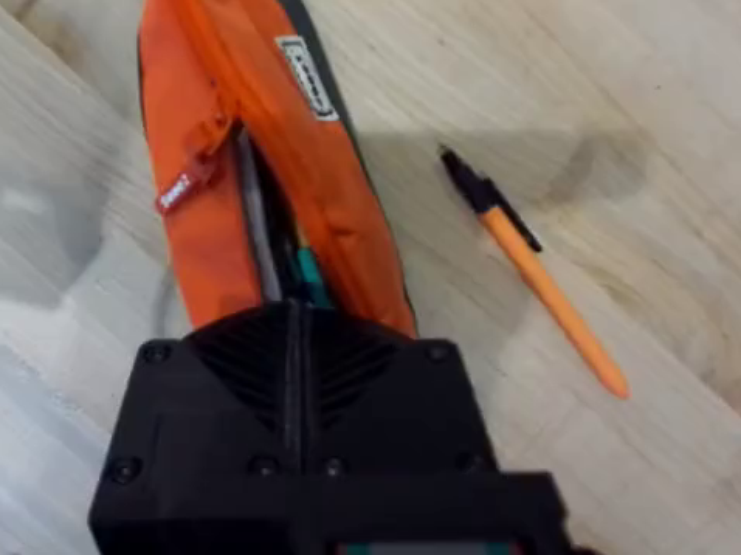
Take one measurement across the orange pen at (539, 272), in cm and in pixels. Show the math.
Real size ≈ 14.8 cm
Opposite edges: (448, 149), (630, 394)
Size in pixels = √((630 − 448)² + (394 − 149)²) = 305 px
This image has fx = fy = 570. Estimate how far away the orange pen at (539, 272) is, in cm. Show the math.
Depth = focal length × real size / size in pixels = 570 × 14.8 / 305 = 27.7 cm
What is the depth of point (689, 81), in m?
0.25
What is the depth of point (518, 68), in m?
0.26
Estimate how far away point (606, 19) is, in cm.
25.3
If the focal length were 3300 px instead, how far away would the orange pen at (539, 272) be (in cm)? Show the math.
Depth = focal length × real size / size in pixels = 3300 × 14.8 / 305 = 160.1 cm
